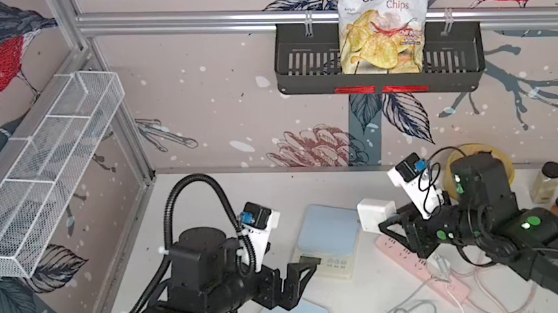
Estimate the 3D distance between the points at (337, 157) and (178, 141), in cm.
41.4
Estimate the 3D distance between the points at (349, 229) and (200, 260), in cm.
55.7
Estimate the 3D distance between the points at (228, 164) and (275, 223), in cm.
65.1
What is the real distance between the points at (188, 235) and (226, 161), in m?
0.703
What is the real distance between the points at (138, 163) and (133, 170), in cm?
2.5
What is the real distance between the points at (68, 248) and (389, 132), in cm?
76.8
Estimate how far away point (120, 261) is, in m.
1.118
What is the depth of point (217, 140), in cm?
122.3
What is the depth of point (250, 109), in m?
1.153
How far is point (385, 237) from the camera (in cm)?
106.2
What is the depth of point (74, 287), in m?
0.964
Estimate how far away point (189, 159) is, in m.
1.250
